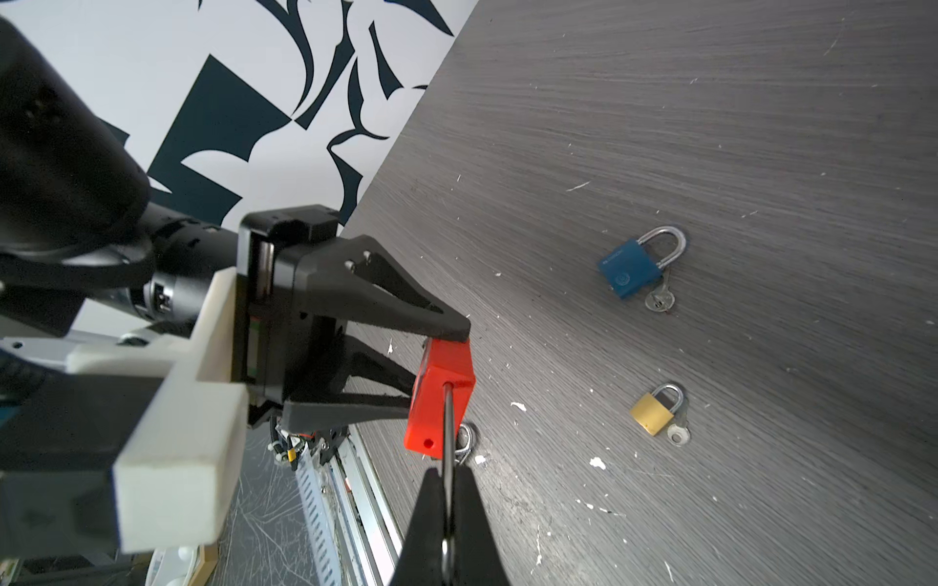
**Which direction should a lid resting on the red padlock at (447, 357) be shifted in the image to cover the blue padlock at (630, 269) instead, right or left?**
right

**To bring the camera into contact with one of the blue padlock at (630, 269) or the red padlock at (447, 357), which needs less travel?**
the red padlock

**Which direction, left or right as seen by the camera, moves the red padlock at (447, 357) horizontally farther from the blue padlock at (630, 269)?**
left

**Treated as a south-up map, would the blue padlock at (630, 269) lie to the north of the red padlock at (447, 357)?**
no

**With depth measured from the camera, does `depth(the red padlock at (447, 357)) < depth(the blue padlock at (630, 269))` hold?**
yes

